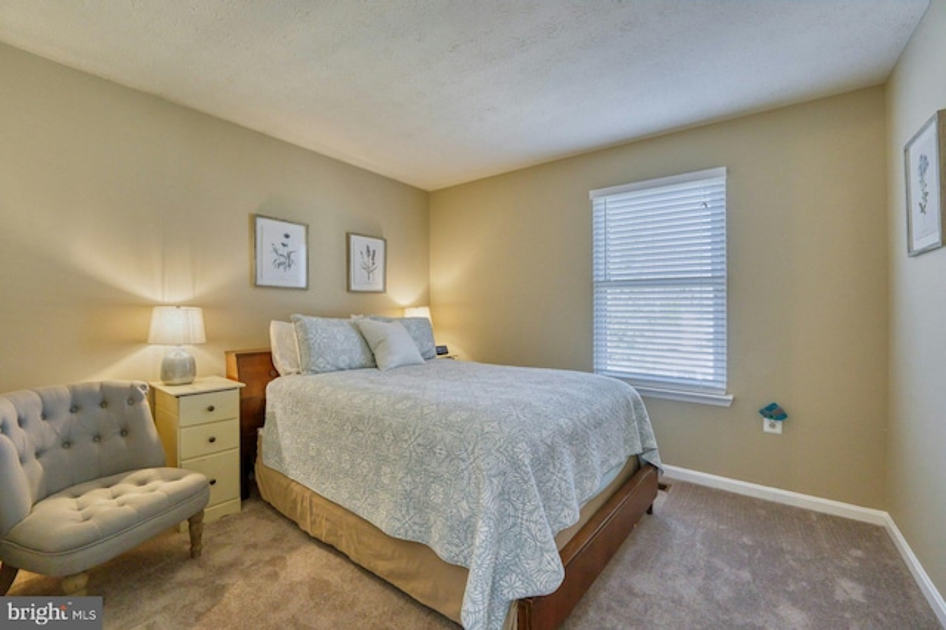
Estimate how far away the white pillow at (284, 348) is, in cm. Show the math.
Endpoints: (281, 320), (287, 375)
True size ≈ 37.9 cm
Size in pixels = √((287 − 281)² + (375 − 320)²) = 55 px
Focal length ≈ 400 px
Distance from the camera = focal length × true size ÷ size in pixels = 400 × 37.9 ÷ 55 = 275.6 cm
